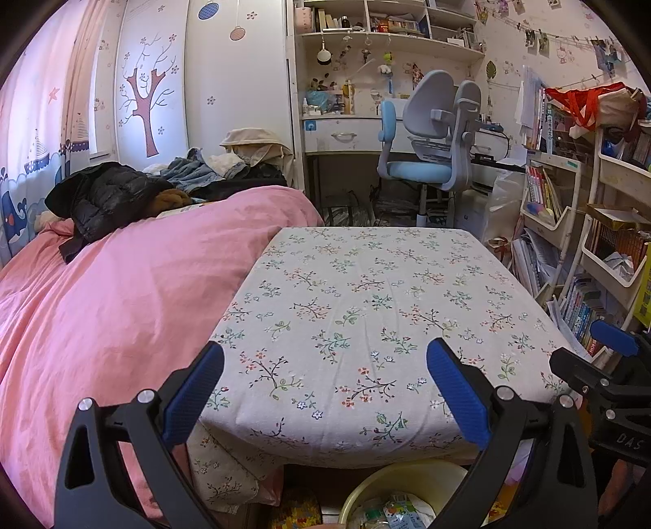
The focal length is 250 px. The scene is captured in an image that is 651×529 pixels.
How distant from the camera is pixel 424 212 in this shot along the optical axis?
114.2 centimetres

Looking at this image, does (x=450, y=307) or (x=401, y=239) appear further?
(x=401, y=239)

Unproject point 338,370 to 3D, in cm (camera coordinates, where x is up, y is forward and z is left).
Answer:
(-10.1, 24.7, -1.4)

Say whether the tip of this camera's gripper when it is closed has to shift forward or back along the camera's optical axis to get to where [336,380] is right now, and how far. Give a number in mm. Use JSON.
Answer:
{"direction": "forward", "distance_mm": 104}

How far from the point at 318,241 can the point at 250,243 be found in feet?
0.484

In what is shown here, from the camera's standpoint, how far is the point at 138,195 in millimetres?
689

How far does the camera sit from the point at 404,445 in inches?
7.22

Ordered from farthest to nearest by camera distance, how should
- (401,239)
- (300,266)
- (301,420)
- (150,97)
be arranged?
(150,97)
(401,239)
(300,266)
(301,420)

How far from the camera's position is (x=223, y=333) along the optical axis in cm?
29.5

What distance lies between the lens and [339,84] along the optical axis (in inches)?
54.69

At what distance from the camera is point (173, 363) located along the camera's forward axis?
9.45 inches

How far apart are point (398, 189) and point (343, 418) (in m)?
1.706

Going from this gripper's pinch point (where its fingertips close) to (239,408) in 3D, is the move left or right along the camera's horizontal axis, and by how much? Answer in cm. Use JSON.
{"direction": "left", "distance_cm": 8.1}

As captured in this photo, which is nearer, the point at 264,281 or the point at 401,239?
the point at 264,281

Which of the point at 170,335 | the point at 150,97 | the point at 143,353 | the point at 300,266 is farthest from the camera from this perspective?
the point at 150,97

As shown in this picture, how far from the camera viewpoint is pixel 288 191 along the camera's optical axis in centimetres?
85.1

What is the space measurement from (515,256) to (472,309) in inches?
32.10

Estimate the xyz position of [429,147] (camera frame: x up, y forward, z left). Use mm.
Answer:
(508, 857, -418)

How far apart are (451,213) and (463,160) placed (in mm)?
595

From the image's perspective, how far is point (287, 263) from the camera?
0.463 meters

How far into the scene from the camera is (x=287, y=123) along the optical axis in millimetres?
1077

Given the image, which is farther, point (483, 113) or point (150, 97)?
point (483, 113)

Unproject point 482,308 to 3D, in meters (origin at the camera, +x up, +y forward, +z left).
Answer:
(-0.051, 0.315, -0.232)

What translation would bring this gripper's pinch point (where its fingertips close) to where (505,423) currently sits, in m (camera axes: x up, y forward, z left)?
(-0.009, -0.081, -0.053)

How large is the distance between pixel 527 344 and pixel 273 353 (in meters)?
0.322

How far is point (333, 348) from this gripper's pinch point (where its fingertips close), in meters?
0.154

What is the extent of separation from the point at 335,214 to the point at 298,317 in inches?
52.41
